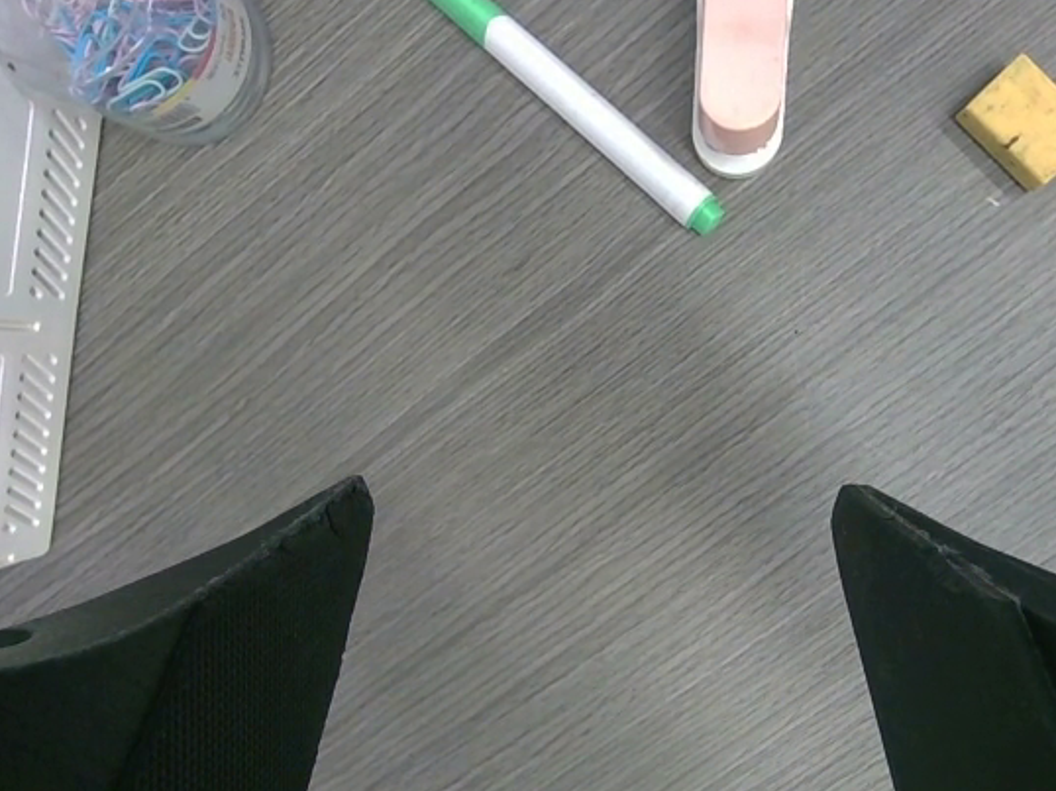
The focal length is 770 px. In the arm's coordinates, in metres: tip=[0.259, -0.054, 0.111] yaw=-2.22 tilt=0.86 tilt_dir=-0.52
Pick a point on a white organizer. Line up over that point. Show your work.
White organizer: at (46, 144)
Where the gripper would land: (656, 446)
Offset right in the picture ≈ -0.193 m
Offset up in the picture ≈ 0.097 m
Picture right, in the arm's axes = (cos(yaw), sin(yaw)) = (cos(-2.22), sin(-2.22)) = (-0.605, -0.797)
Picture up, in the arm's axes = (-sin(yaw), cos(yaw)) = (0.797, -0.605)
Move = offset right × picture right + offset up × picture up = -0.193 × (-0.605, -0.797) + 0.097 × (0.797, -0.605) = (0.194, 0.095) m
Target = tip + move = (0.259, -0.054) + (0.194, 0.095) = (0.453, 0.041) m
Distance to move = √(0.194² + 0.095²) = 0.216 m
Already lined up (within 0.02 m)? 0.216 ≥ 0.02, so no
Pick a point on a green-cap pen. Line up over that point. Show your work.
Green-cap pen: at (684, 197)
Where the gripper would land: (656, 446)
Offset right in the picture ≈ 0.010 m
Offset up in the picture ≈ 0.076 m
Picture right, in the arm's axes = (cos(yaw), sin(yaw)) = (cos(-2.22), sin(-2.22)) = (-0.605, -0.797)
Picture up, in the arm's axes = (-sin(yaw), cos(yaw)) = (0.797, -0.605)
Move = offset right × picture right + offset up × picture up = 0.010 × (-0.605, -0.797) + 0.076 × (0.797, -0.605) = (0.055, -0.054) m
Target = tip + move = (0.259, -0.054) + (0.055, -0.054) = (0.314, -0.108) m
Distance to move = √(0.055² + (-0.054)²) = 0.077 m
Already lined up (within 0.02 m)? 0.077 ≥ 0.02, so no
